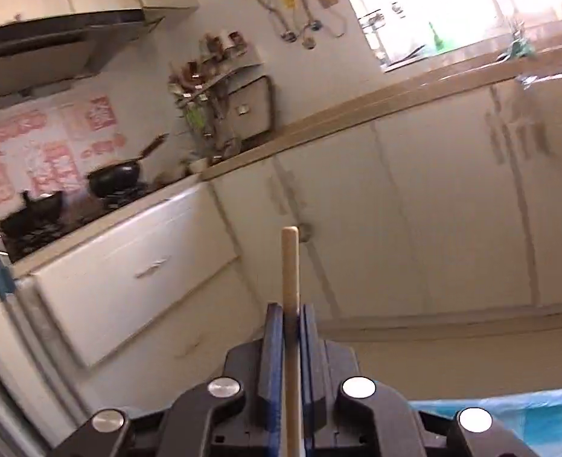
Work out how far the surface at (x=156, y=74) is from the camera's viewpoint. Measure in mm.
1920 millimeters.
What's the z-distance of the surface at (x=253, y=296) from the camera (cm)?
The surface at (x=253, y=296) sits about 156.4 centimeters away.
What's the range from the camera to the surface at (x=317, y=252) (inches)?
Somewhere near 50.8 inches.
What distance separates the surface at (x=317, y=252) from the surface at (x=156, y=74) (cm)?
Around 142.8 centimeters, point to point.
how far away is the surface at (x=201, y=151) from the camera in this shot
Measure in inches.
The surface at (x=201, y=151) sits about 74.7 inches away.
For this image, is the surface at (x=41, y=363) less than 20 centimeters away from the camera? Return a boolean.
False
